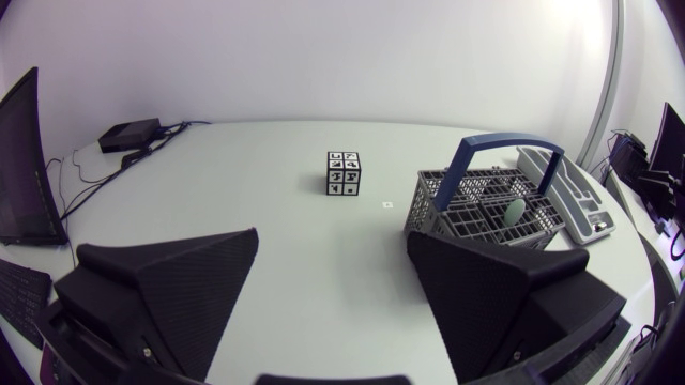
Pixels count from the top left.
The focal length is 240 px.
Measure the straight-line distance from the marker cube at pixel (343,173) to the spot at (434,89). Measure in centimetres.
~48.7 cm
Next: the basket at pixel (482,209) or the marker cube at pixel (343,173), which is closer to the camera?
the basket
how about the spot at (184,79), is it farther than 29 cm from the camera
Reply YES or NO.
YES
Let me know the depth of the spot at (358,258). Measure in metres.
~0.344 m
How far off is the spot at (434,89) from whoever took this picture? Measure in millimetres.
~694 mm
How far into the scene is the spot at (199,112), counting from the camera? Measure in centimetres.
~70.4 cm
